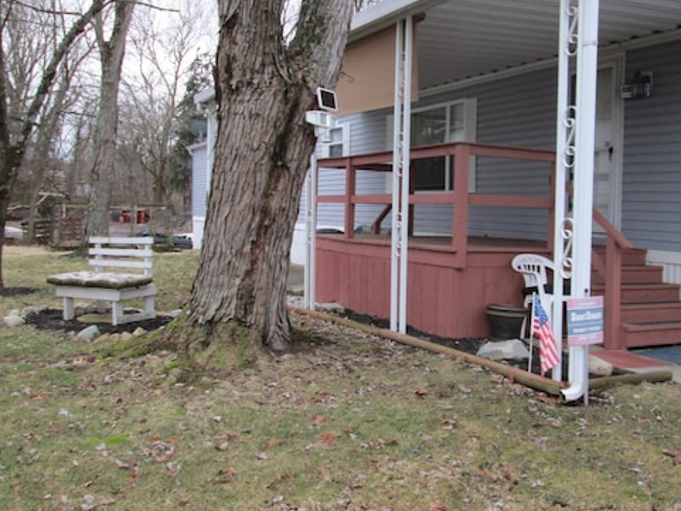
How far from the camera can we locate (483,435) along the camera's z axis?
3.71 metres

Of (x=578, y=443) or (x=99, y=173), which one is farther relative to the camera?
(x=99, y=173)

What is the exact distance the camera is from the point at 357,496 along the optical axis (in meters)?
3.02

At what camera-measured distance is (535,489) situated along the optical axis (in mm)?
3072

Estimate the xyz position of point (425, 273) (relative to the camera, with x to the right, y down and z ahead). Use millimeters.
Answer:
(838, 180, 6361)

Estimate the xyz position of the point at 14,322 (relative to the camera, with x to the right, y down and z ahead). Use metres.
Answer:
(-3.21, 0.65, 6.67)

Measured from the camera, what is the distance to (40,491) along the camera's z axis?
10.2ft

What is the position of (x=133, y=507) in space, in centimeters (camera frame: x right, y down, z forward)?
(-90, 110, 296)

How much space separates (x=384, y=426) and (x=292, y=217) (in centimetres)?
194

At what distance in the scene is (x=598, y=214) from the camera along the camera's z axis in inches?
220

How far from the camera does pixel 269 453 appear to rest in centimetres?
348

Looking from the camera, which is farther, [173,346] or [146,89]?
[146,89]

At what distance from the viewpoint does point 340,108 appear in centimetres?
717

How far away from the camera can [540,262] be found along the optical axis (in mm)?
5437

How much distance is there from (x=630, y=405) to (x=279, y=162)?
9.85 ft

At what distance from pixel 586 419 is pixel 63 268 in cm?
1071

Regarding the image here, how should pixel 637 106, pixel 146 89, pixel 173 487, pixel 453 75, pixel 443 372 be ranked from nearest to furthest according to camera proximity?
pixel 173 487, pixel 443 372, pixel 637 106, pixel 453 75, pixel 146 89

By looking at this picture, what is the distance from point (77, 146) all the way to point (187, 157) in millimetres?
6281

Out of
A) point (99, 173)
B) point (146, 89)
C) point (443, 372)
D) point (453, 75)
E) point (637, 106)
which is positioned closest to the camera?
point (443, 372)

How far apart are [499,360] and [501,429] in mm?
1392

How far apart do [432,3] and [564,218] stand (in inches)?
94.7

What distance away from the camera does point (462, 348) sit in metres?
5.66

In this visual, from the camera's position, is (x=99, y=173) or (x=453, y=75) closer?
(x=453, y=75)
